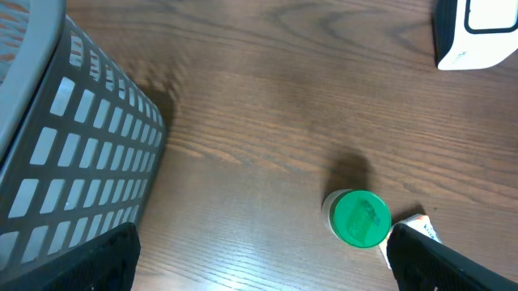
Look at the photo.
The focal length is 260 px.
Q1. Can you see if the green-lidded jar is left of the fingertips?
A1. No

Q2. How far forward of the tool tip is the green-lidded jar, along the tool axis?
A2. Approximately 0.168 m

